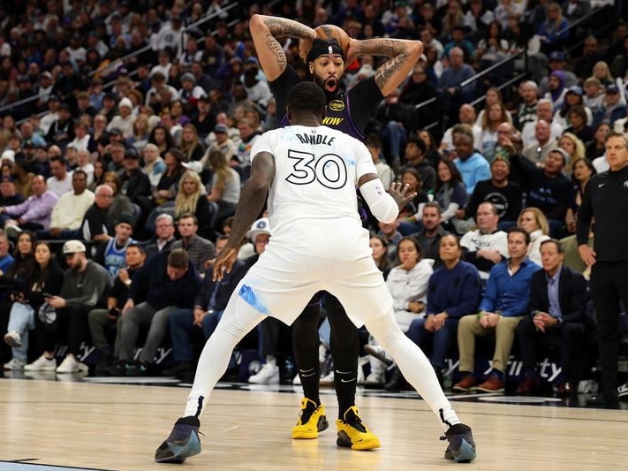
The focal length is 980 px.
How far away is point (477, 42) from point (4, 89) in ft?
34.5

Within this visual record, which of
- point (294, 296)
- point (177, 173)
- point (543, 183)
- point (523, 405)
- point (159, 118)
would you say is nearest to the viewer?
point (294, 296)

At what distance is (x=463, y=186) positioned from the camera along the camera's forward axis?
36.5 ft

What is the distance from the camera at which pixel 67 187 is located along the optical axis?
14246 mm

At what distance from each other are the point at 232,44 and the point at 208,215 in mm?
7078

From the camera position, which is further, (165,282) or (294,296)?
(165,282)

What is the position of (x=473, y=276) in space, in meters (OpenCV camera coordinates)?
(1.48, 0.38, 9.11)

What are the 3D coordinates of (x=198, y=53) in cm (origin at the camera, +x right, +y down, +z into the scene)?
(-221, -347, 1881)

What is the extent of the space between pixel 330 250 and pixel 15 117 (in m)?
17.4

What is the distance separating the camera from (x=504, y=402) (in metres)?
7.48

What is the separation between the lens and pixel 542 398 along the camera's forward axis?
308 inches

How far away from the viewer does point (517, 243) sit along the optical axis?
8936mm

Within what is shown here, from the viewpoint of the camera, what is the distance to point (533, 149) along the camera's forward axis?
38.9 ft

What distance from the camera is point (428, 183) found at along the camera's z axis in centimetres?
1137

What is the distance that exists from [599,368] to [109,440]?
5145mm

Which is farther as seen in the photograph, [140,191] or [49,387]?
[140,191]

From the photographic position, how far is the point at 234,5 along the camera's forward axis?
20.3 metres

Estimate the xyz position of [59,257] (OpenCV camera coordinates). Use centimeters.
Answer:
(-328, 28, 1275)

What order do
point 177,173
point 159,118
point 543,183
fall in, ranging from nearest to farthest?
point 543,183
point 177,173
point 159,118

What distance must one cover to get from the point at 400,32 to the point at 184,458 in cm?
1260

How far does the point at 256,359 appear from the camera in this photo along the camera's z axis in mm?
9923

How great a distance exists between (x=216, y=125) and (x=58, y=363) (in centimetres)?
420

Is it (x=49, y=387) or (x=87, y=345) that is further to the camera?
(x=87, y=345)
